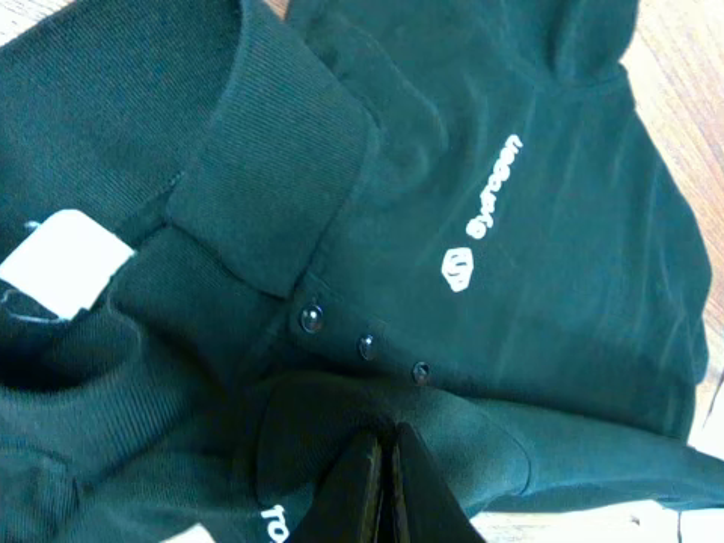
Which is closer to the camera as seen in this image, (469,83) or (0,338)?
(0,338)

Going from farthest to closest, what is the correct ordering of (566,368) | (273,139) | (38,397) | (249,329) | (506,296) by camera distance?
(566,368)
(506,296)
(249,329)
(273,139)
(38,397)

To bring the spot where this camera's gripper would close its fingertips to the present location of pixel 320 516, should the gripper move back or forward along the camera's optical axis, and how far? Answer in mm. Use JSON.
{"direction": "back", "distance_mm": 34}

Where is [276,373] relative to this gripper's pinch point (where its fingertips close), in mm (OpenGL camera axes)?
(-40, -8, -110)

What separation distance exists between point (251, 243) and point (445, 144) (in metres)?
0.109

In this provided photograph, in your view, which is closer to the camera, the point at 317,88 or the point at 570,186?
the point at 317,88

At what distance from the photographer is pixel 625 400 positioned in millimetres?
384

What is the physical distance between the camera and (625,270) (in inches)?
14.09

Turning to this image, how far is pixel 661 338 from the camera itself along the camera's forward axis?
0.401 m

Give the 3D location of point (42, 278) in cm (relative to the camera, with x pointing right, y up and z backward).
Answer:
(-10.3, -0.2, -16.3)

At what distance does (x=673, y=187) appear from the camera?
373 mm

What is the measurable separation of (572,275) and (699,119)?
0.207 meters

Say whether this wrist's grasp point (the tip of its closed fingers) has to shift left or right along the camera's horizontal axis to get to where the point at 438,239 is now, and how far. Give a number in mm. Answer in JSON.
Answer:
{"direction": "right", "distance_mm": 35}

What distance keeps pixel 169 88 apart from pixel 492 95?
159mm

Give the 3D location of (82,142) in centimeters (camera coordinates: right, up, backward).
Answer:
(-9.0, 4.1, -16.1)

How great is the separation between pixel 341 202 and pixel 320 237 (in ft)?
0.057

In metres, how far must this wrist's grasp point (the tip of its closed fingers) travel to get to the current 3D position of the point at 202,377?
0.109

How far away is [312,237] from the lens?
20.5cm

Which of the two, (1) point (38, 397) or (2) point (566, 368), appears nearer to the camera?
(1) point (38, 397)

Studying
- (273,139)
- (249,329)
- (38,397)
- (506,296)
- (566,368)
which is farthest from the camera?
(566,368)

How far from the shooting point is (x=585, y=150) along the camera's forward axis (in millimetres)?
307

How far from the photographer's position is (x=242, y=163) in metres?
0.178

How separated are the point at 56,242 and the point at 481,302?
20.5 centimetres

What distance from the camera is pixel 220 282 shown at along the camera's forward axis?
0.635 feet

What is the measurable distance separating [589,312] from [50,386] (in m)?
0.317

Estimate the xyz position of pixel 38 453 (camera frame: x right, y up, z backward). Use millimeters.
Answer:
(-103, -58, -161)

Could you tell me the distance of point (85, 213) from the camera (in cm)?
16.6
